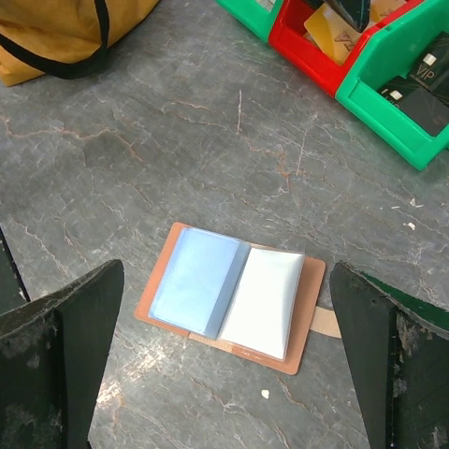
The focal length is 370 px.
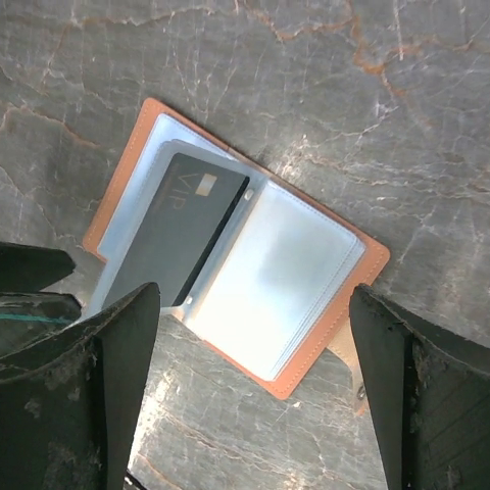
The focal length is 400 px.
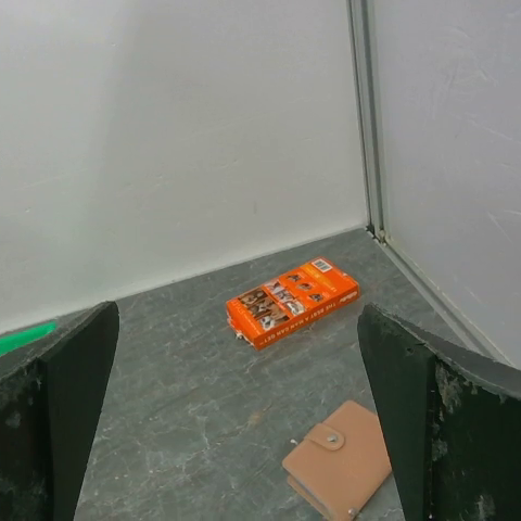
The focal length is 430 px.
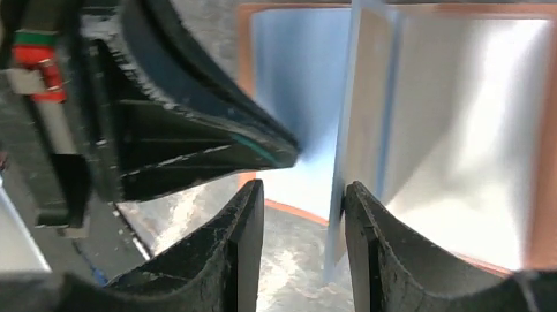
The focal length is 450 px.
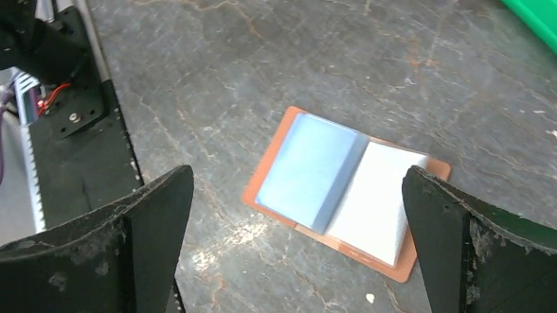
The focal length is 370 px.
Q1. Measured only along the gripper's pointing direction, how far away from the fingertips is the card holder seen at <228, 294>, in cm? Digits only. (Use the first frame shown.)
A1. 8.5

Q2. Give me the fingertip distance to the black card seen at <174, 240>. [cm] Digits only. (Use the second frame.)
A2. 6.7

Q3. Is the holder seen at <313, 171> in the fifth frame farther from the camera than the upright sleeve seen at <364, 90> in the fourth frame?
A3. yes

